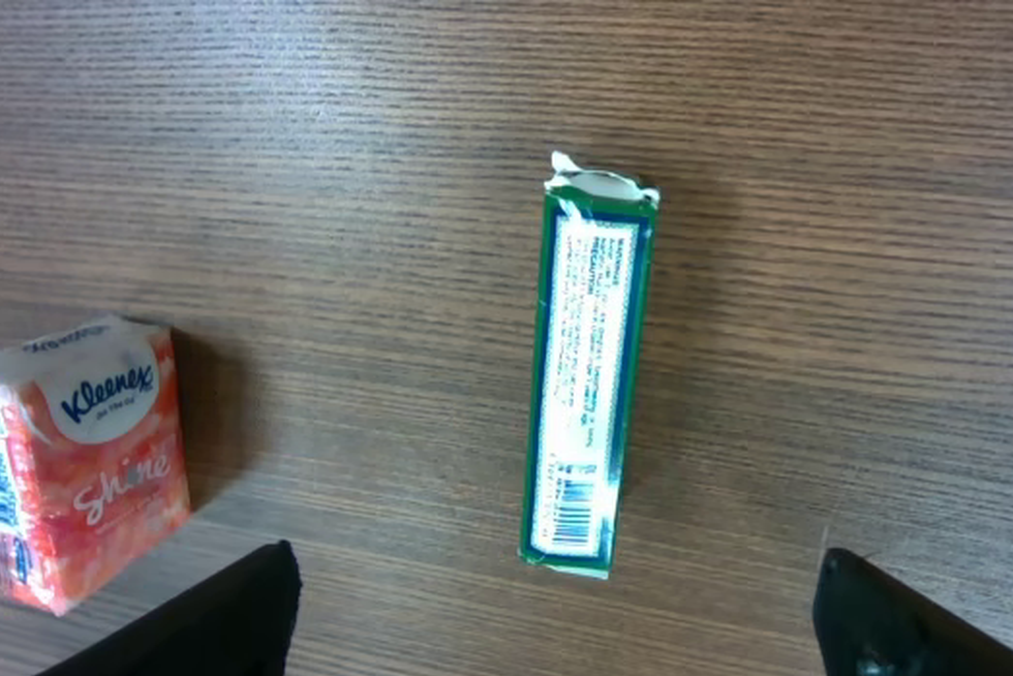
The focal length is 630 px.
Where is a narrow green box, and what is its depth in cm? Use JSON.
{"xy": [597, 231], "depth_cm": 12.3}
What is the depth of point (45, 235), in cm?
20.1
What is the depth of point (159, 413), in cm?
19.8
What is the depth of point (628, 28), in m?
0.15
